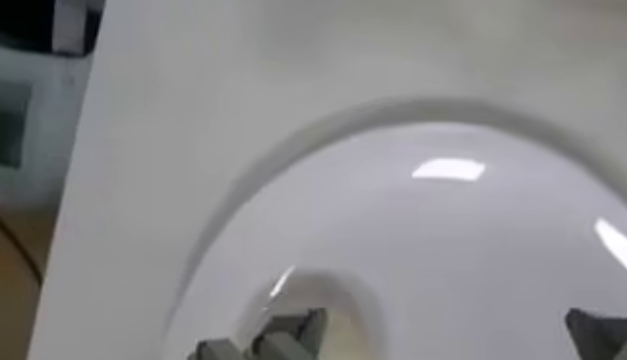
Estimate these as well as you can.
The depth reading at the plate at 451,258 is 39 cm.
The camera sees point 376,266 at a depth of 39 cm.
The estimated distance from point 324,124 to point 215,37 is 9 cm.
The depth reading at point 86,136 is 43 cm.
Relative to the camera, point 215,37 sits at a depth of 43 cm.
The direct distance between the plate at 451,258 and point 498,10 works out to 17 cm.
